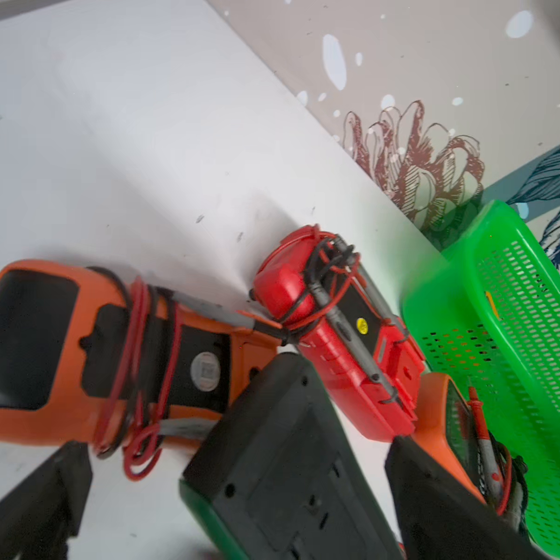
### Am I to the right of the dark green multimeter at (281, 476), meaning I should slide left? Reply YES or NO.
NO

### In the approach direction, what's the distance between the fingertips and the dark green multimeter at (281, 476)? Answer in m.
0.028 m ahead.

